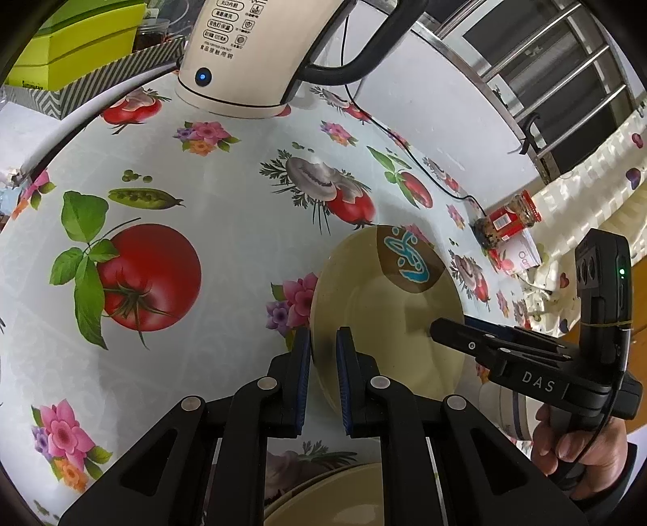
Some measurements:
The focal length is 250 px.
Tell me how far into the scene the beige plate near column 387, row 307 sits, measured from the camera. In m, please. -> 0.16 m.
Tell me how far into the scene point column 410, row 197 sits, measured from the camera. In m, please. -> 0.31 m.
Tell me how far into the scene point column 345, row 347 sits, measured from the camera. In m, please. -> 0.10 m.
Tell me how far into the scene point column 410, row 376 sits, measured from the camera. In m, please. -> 0.15 m.
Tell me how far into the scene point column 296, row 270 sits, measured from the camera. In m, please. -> 0.17 m.
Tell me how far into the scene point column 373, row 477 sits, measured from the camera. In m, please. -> 0.11 m.
